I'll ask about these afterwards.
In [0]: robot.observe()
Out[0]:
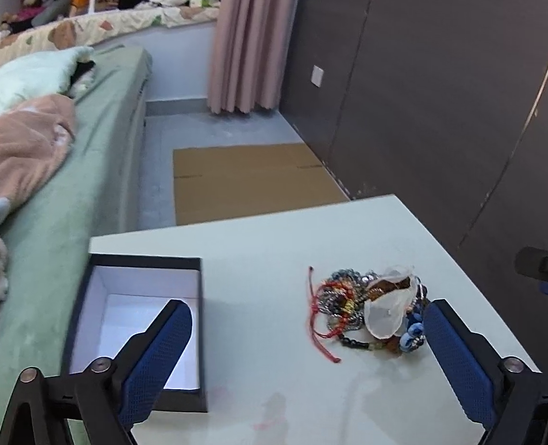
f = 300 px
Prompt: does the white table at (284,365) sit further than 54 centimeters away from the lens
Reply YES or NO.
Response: NO.

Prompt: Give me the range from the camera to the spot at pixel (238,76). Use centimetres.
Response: 148.4

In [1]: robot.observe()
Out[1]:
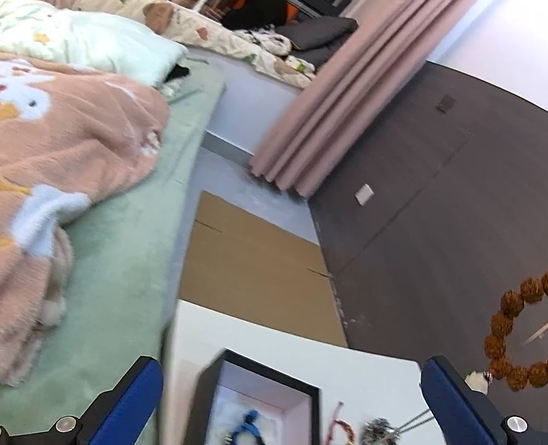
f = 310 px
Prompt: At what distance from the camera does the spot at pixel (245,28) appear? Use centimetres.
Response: 156.0

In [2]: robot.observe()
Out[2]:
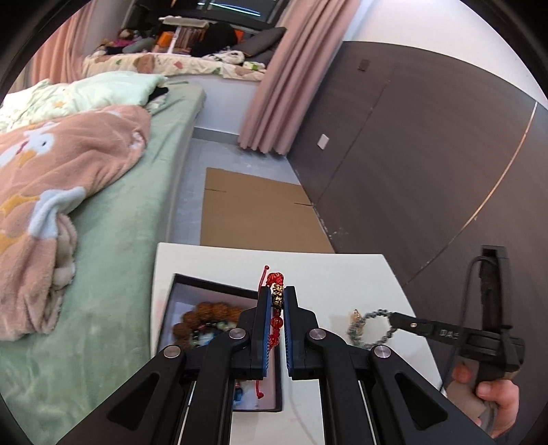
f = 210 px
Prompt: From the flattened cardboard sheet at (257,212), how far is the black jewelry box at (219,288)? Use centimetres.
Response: 93.3

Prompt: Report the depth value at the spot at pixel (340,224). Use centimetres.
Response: 109.5

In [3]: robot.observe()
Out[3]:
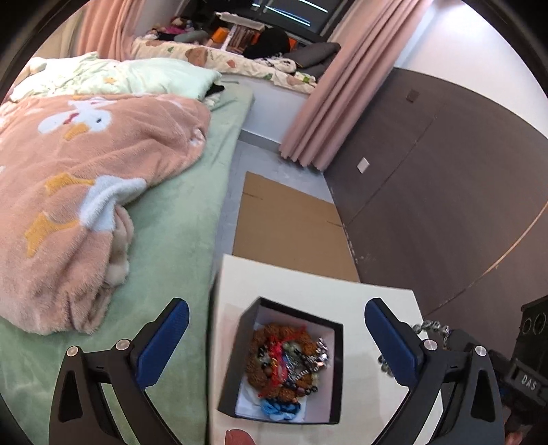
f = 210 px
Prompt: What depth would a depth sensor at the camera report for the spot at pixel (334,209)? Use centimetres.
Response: 144.7

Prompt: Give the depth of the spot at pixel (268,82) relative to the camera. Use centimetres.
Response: 122.2

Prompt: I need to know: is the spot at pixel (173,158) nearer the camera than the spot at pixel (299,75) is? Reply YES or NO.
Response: YES.

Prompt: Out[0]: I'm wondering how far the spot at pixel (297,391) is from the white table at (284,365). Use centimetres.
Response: 2.7

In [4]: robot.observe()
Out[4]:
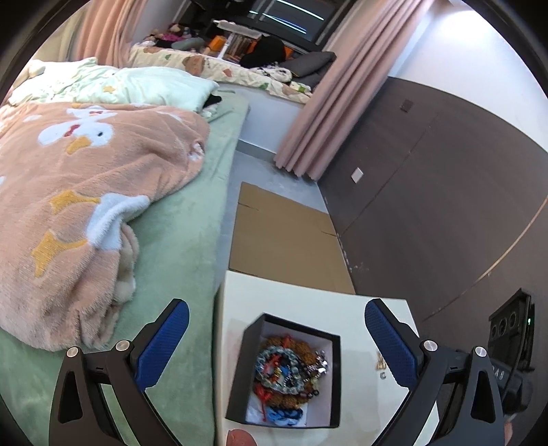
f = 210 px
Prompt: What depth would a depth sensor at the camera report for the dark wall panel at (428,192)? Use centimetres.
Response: 78.5

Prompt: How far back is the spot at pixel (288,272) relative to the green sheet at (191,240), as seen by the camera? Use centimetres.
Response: 66.6

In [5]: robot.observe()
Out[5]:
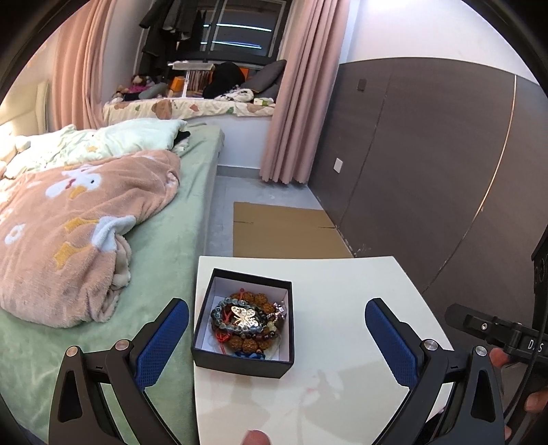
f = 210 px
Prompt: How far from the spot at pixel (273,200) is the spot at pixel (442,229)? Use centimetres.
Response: 117.1

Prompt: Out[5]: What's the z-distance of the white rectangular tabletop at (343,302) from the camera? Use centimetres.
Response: 33.9

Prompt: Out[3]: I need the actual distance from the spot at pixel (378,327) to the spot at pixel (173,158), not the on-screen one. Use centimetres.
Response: 39.8

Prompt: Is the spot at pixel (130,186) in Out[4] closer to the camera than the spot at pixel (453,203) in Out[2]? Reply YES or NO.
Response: YES.

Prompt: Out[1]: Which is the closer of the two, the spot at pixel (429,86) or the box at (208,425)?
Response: box at (208,425)

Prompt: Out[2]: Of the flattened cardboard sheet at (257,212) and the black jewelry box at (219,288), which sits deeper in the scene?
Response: flattened cardboard sheet

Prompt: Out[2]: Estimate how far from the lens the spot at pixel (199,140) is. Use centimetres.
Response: 145.9

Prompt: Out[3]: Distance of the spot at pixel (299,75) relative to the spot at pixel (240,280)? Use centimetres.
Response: 160.3

